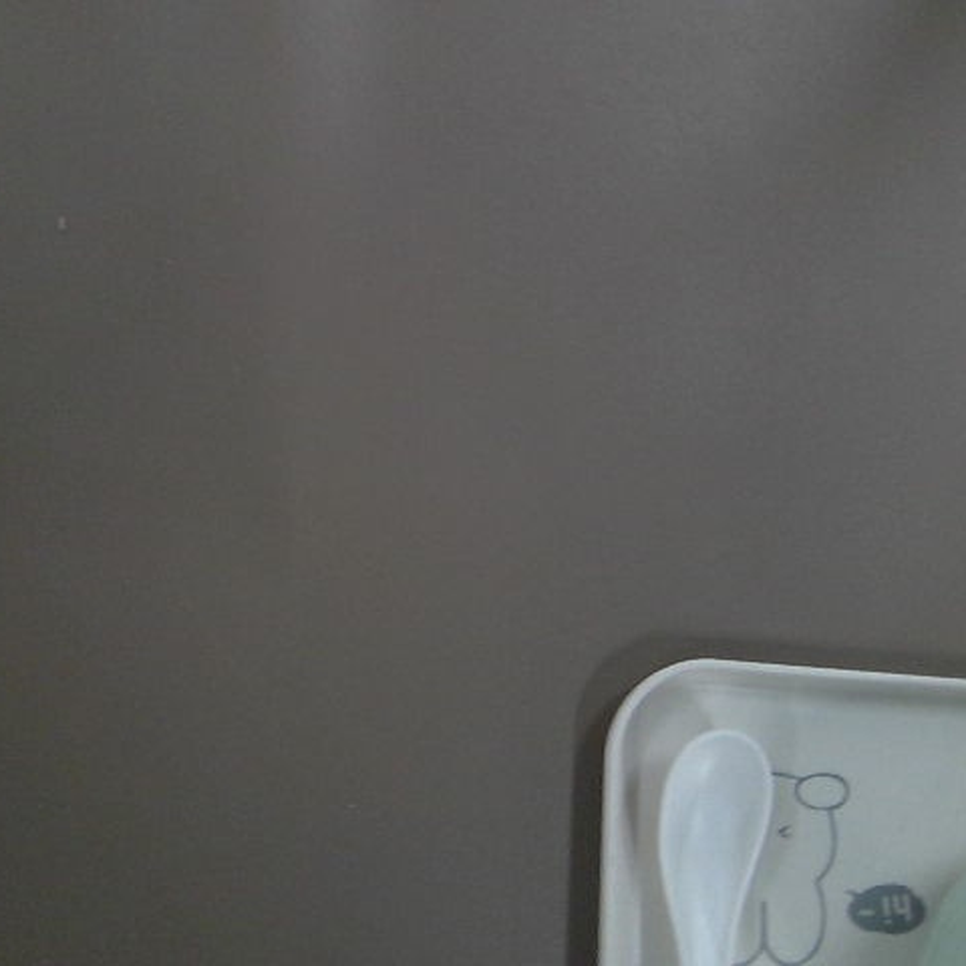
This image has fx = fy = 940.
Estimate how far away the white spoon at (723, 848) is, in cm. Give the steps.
Real size ≈ 3.3 cm
Edge pixels: (659, 848), (759, 848)
Apparent size = 759 - 659 = 100 px
Distance = focal length · real size / apparent size = 940 · 3.3 / 100 = 31.0 cm
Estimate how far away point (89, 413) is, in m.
0.30
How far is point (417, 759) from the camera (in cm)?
30.0
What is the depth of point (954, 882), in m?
0.32
